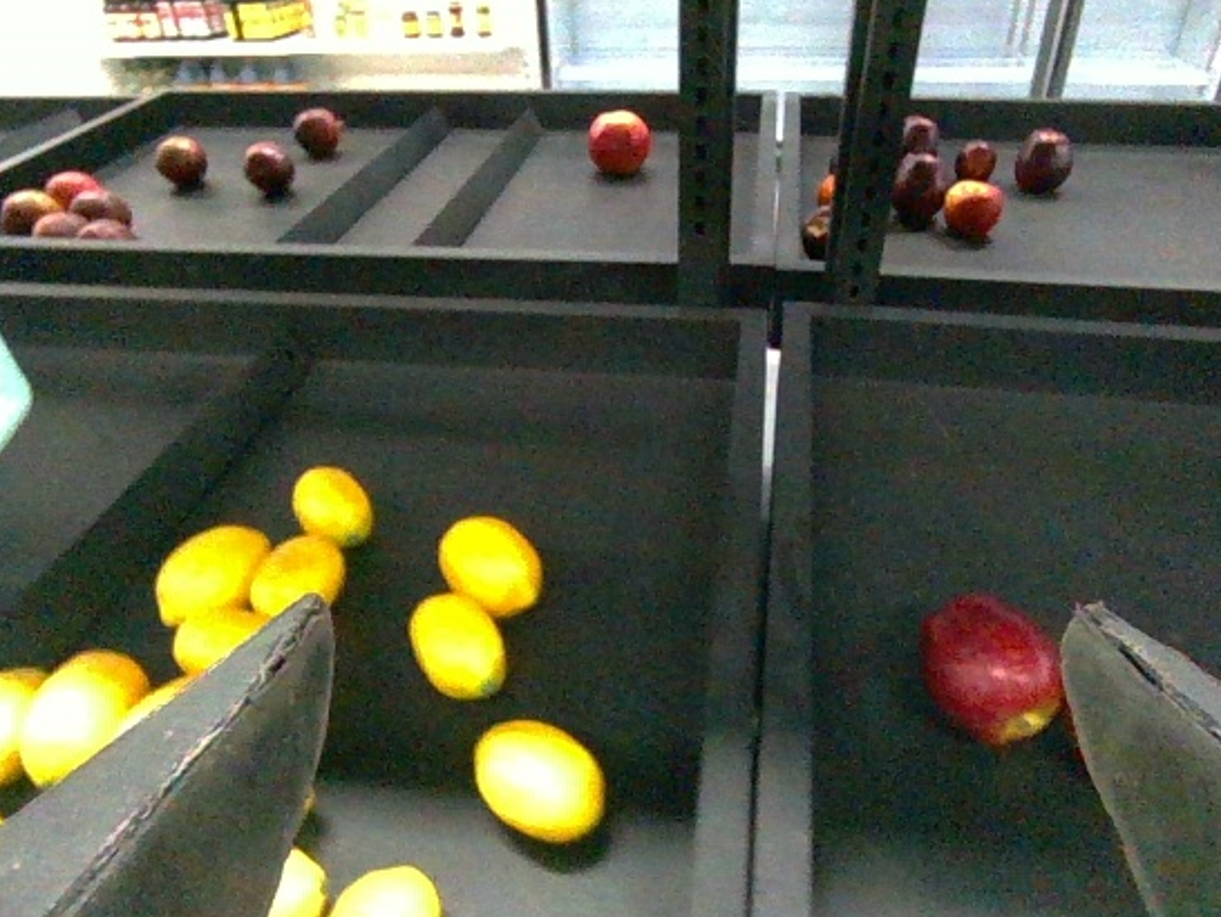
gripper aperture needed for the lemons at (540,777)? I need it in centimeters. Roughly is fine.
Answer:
7 cm.
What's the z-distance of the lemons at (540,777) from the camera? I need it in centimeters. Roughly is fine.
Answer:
50 cm.
